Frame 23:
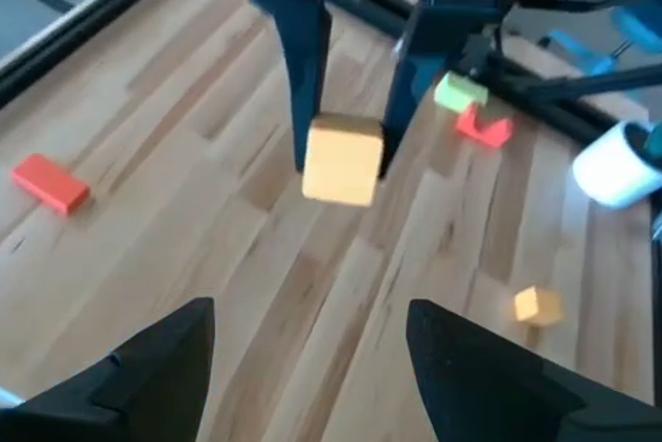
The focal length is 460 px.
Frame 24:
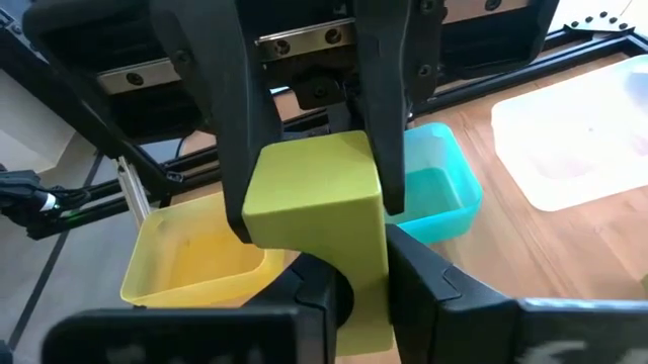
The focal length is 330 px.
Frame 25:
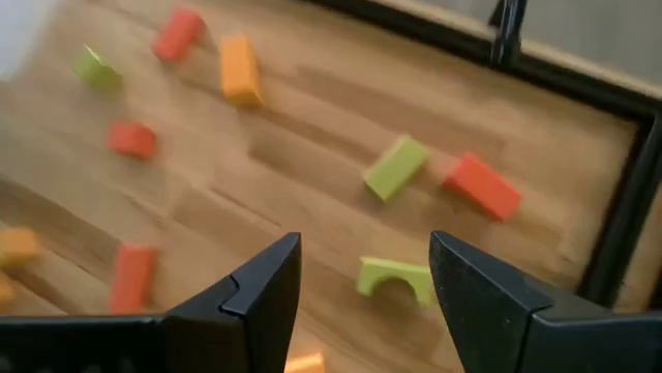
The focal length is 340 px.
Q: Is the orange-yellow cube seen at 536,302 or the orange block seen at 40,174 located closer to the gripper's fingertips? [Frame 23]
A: the orange block
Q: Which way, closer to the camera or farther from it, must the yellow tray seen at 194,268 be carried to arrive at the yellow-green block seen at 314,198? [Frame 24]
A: closer
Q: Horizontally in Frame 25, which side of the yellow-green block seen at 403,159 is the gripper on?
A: left
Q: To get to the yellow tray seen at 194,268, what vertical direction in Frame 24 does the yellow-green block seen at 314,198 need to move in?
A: down
